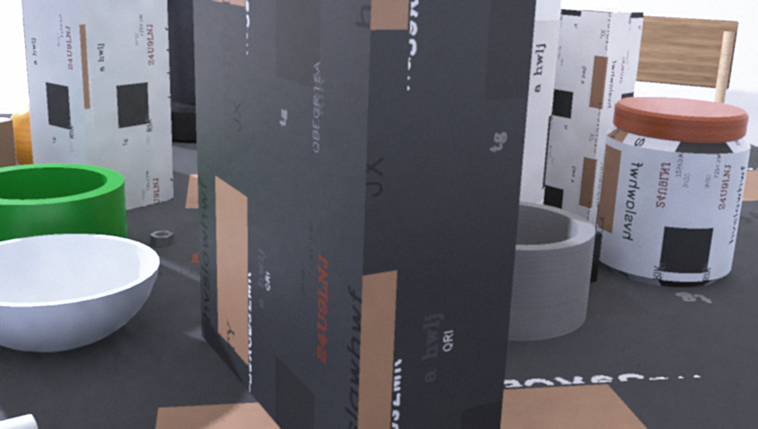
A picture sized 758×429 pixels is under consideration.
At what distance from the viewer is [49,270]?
458 millimetres

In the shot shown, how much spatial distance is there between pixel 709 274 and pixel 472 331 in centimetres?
26.9

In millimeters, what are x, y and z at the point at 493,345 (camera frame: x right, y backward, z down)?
(40, -305, 46)

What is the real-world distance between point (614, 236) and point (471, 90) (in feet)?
0.928

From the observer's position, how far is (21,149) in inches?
27.20

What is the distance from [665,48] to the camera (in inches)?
97.02

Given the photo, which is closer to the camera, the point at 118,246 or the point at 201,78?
the point at 201,78

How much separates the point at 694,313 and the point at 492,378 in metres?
0.217

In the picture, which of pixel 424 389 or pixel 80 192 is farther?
pixel 80 192

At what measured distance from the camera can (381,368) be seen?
28.3 centimetres

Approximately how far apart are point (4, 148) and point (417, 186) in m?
0.436

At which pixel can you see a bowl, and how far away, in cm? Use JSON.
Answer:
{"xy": [68, 279], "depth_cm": 45.9}

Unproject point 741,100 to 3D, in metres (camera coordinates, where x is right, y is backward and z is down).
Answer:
(1.126, -2.713, -0.354)

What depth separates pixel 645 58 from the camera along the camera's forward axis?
2493 millimetres

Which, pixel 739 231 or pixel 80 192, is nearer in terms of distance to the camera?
pixel 80 192

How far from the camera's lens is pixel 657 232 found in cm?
50.6

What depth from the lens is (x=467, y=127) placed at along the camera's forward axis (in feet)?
0.901

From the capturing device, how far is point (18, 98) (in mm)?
4008
